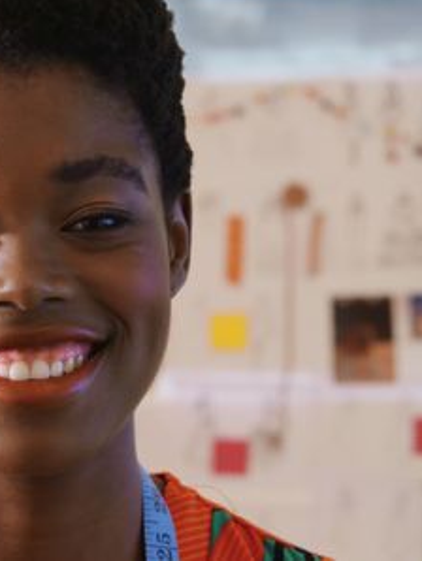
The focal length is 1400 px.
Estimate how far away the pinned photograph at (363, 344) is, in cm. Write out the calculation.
Endpoints: (363, 297), (363, 382)
Physical span ≈ 19.5 cm
Span in the image = 382 - 297 = 85 px
Depth = focal length * physical span / span in the image = 1400 * 19.5 / 85 = 321.2 cm
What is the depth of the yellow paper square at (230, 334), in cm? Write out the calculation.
Endpoints: (228, 311), (228, 352)
Physical span ≈ 9.4 cm
Span in the image = 352 - 311 = 41 px
Depth = focal length * physical span / span in the image = 1400 * 9.4 / 41 = 321.0 cm
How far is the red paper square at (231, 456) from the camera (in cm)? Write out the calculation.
Endpoints: (211, 457), (250, 457)
Physical span ≈ 9.0 cm
Span in the image = 250 - 211 = 39 px
Depth = focal length * physical span / span in the image = 1400 * 9.0 / 39 = 323.1 cm
